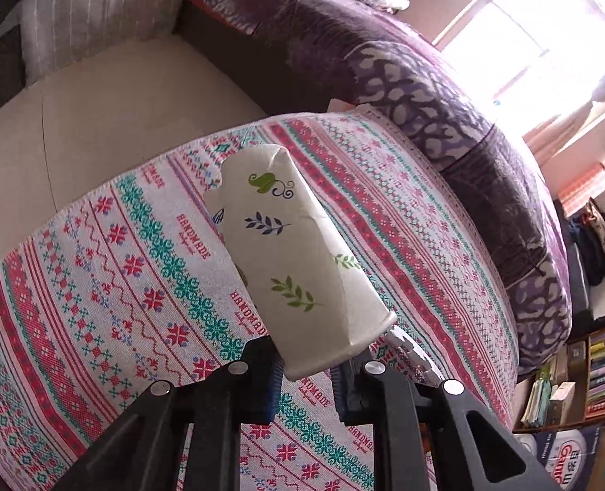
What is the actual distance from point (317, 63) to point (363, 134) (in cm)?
26.5

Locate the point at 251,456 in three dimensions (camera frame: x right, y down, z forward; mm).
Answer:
(-36, 144, 130)

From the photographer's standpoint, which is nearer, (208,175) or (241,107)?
(208,175)

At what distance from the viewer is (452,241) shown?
0.302 meters

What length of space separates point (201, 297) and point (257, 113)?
2.093 ft

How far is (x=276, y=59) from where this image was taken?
49.2 cm

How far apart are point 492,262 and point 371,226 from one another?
11.21 inches

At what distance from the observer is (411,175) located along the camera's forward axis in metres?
0.329

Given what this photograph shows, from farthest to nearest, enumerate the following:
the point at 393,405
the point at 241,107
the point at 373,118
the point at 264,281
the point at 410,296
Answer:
the point at 241,107
the point at 373,118
the point at 410,296
the point at 264,281
the point at 393,405

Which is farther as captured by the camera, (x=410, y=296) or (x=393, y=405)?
(x=410, y=296)

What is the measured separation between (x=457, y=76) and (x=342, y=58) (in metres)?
0.701

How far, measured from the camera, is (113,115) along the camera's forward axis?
0.469 m

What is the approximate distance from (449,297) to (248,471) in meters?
0.264

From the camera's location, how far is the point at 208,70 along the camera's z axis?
659mm

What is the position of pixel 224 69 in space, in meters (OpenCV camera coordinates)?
(-0.249, -0.561, 0.650)

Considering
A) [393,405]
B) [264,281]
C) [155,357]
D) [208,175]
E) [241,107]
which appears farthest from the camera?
[241,107]

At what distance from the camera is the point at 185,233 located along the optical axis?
17.6cm

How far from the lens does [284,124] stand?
0.264m

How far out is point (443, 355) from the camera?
0.745ft

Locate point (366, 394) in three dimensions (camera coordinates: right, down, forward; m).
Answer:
(0.020, 0.046, 0.068)

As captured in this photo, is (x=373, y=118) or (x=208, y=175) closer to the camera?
(x=208, y=175)

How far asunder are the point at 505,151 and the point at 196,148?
0.603m

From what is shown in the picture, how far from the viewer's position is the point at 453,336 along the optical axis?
0.788 feet
